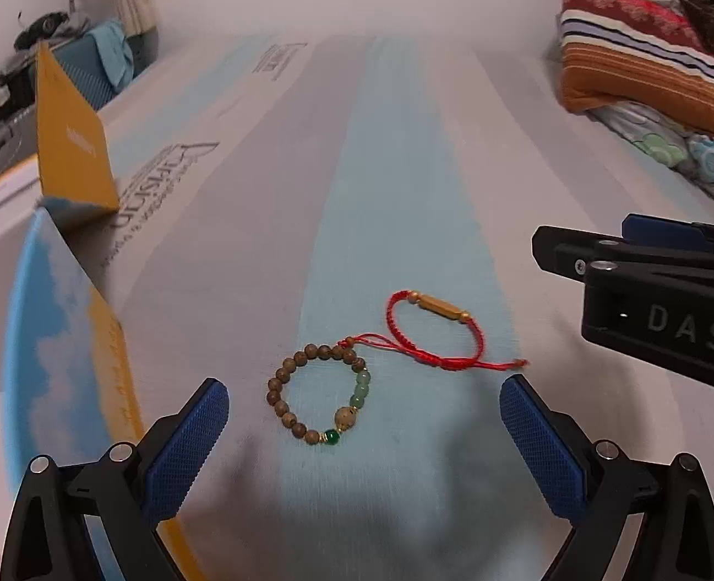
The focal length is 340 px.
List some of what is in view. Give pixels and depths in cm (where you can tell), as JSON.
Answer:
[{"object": "striped mattress", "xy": [559, 160], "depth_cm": 42.0}, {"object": "beaded bracelet", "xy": [319, 397]}]

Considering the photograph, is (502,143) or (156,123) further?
(156,123)

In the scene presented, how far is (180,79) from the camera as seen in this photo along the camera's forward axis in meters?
0.642

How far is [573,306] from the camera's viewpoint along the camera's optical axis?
0.231 m

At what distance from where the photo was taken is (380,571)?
126 mm

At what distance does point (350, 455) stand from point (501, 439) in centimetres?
8.6

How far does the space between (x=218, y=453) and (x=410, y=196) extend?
278mm

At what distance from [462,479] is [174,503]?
146mm

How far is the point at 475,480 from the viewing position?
15.5cm

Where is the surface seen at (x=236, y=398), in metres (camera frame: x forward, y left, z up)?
(0.185, 0.072, -0.064)

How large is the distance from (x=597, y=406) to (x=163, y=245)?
37.4 centimetres

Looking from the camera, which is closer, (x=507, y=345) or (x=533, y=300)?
(x=507, y=345)

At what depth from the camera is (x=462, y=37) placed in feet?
2.648

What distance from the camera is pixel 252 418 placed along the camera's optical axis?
17.8 cm

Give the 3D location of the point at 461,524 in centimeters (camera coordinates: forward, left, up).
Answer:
(14.0, -5.4, -12.3)

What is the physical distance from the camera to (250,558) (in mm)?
127

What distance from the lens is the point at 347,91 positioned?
55.0 centimetres
